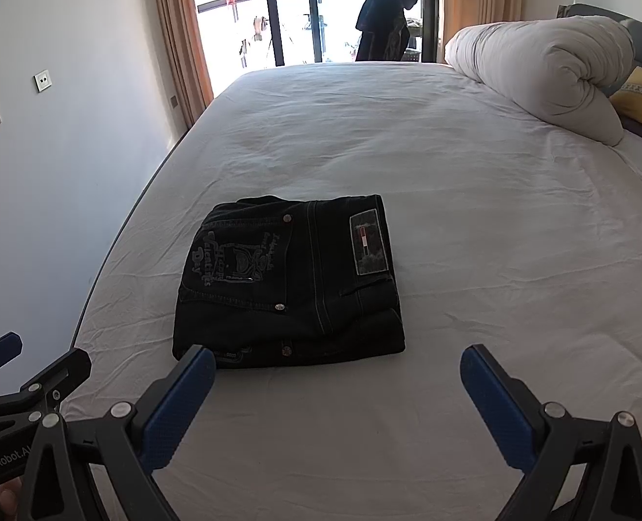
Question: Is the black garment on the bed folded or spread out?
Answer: Folded

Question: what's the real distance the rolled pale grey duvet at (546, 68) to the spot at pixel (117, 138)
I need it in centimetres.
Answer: 214.5cm

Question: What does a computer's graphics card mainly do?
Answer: It produces the images that are shown on the screen.

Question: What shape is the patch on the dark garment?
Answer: Rectangular

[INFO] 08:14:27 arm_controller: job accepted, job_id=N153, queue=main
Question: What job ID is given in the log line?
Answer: N153

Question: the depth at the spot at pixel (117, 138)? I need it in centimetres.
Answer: 145.1cm

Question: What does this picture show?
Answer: A folded black garment lies on a bed with a pale sheet, with gripper jaws in the foreground and a person standing near a bright glass door behind.

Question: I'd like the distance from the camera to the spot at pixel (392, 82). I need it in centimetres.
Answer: 95.7cm

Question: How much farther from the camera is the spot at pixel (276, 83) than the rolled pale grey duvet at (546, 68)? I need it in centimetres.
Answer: 45.7cm

